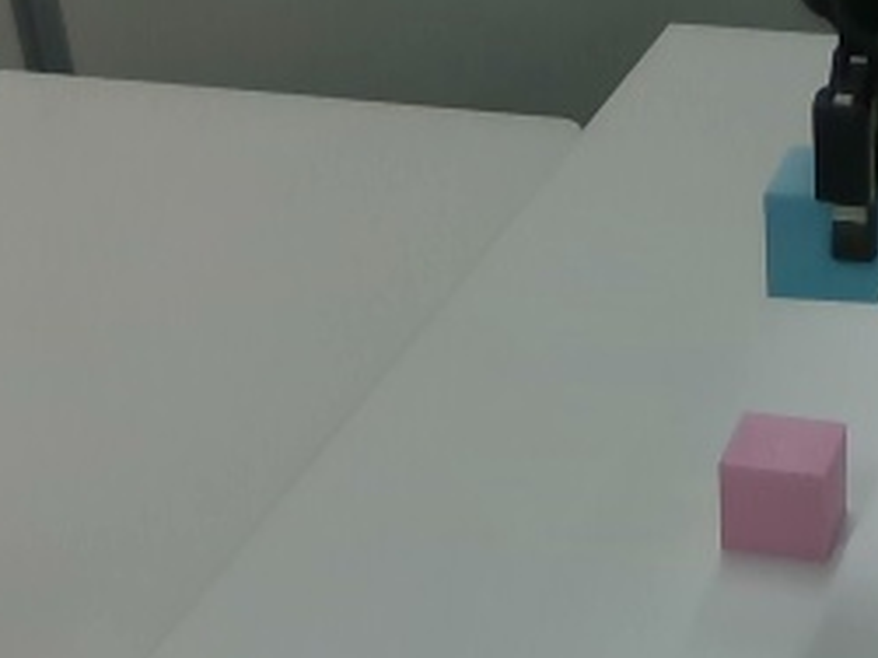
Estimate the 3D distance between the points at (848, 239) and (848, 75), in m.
0.09
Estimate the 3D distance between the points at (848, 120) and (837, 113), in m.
0.006
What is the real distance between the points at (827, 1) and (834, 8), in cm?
0.5
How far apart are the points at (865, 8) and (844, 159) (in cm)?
6.9
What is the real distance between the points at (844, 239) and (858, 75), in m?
0.09
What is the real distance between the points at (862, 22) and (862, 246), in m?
0.12
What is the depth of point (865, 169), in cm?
101.6
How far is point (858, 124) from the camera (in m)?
1.00
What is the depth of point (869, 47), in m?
1.00
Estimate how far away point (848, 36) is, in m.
1.00
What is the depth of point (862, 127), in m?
1.00
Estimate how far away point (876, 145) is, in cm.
103.6
